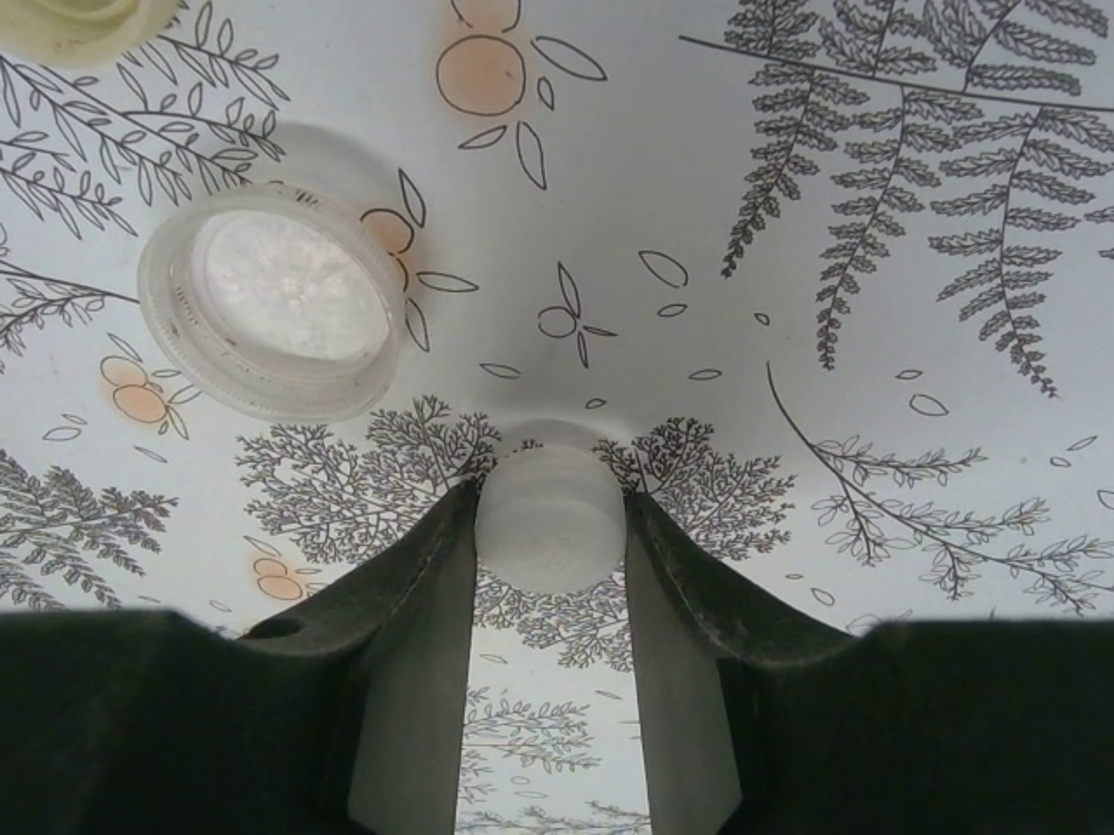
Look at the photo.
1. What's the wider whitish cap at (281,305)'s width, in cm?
That'd be about 4.6 cm.
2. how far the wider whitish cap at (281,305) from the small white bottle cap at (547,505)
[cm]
My estimate is 6.1 cm.
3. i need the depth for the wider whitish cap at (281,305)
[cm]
About 12.1 cm.
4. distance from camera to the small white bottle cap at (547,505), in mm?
Close to 135 mm.
